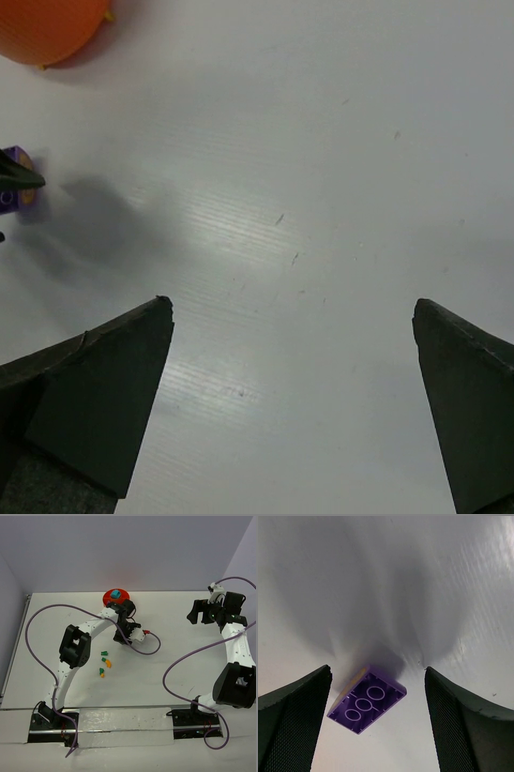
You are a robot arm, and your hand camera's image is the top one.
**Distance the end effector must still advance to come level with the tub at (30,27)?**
About 29.1 centimetres.

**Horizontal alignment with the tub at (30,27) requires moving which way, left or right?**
Left.

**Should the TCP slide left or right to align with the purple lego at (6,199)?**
Left.

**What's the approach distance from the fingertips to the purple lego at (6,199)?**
About 20.1 centimetres.

